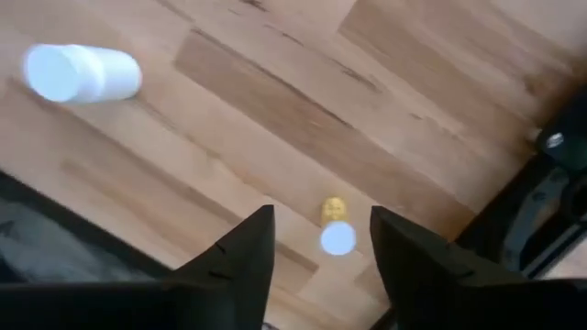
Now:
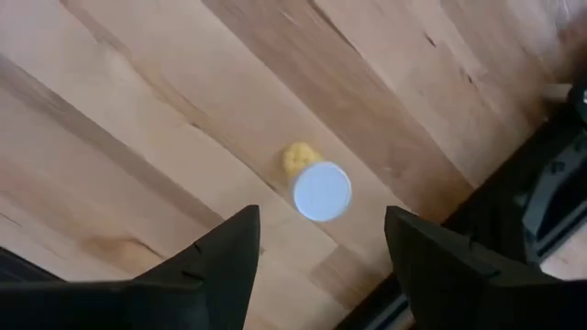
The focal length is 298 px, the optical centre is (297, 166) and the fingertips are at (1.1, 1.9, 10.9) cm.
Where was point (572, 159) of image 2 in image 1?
[552, 188]
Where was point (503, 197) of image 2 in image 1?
[496, 218]
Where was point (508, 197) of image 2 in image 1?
[501, 219]
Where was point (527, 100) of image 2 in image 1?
[510, 142]
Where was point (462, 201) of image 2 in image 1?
[467, 224]
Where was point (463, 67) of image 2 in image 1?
[447, 129]
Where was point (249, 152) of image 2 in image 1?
[300, 207]
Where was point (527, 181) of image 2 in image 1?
[514, 207]
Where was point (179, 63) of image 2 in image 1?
[252, 161]
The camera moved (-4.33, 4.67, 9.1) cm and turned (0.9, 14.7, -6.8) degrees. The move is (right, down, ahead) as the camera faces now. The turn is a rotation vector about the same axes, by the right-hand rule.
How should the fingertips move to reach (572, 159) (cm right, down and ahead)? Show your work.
In image 1: (552, 188)
Lens distortion: small
Without the rotation = (552, 188) rotated by (-0.9, -14.7, 6.8) degrees = (438, 210)
Disparity in x = 438 − 572 = -134 px
Pixels from centre = 438 − 297 = 141 px
Depth = (focal length × move right − pixels from centre × move ahead) / disparity = (298 × (-4.33) − 141 × 9.1) / (-134) = (-1290.34 − 1283.1) / (-134) = -2573.44 / (-134) = 19.2 cm
Right of the camera ≈ 18.0 cm
Down from the camera ≈ -0.5 cm
From the fingertips = (right, down, depth) − fingertips = (18.0, -0.5, 19.2) − (1.1, 1.9, 10.9) = (16.9, -2.4, 8.3) cm
Between the fingers? no
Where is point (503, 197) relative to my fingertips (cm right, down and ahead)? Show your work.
In image 1: (496, 218)
Lens distortion: small
Without the rotation = (496, 218) rotated by (-0.9, -14.7, 6.8) degrees = (394, 233)
Disparity in x = 394 − 503 = -109 px
Pixels from centre = 394 − 297 = 97 px
Depth = (focal length × move right − pixels from centre × move ahead) / disparity = (298 × (-4.33) − 97 × 9.1) / (-109) = (-1290.34 − 882.7) / (-109) = -2173.04 / (-109) = 19.9 cm
Right of the camera = (x − centre x) × depth / focal length = (503 − 297) × 19.9 / 298 = 13.8 cm
Down from the camera = (y − centre y) × depth / focal length = (197 − 166) × 19.9 / 298 = 2.1 cm
From the fingertips = (right, down, depth) − fingertips = (13.8, 2.1, 19.9) − (1.1, 1.9, 10.9) = (12.7, 0.2, 9.0) cm
Between the fingers? no
